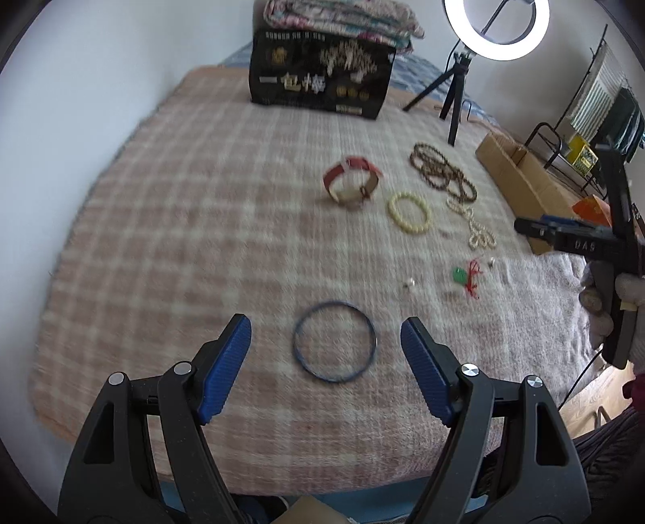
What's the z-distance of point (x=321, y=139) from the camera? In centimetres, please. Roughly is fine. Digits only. 33
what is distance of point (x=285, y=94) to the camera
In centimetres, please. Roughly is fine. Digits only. 36
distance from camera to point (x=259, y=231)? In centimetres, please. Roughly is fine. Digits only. 24
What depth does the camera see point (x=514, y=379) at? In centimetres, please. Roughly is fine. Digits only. 19
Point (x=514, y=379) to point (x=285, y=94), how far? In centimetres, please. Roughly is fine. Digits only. 53
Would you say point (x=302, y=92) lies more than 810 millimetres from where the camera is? no
